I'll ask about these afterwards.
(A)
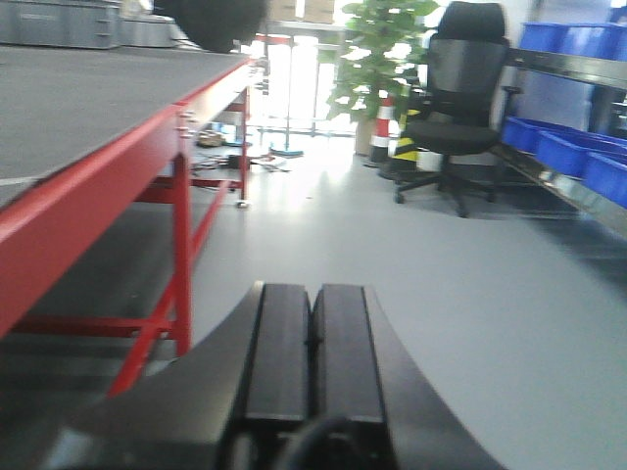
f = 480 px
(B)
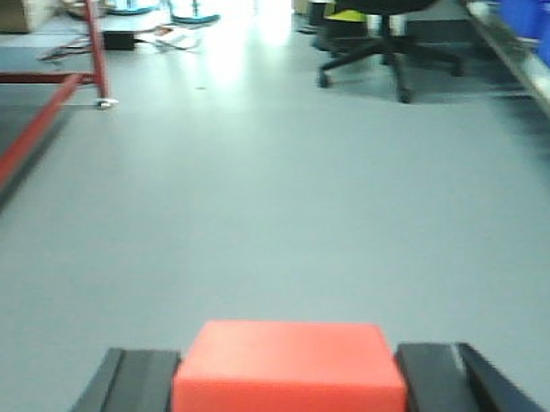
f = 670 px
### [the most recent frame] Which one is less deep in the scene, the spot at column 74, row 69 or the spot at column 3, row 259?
The spot at column 3, row 259

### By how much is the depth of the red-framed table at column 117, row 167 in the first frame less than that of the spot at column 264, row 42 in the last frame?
2.79 meters

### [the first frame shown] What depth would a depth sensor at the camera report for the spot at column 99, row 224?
Approximately 0.64 meters

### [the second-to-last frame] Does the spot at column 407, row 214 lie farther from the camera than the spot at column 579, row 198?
Yep

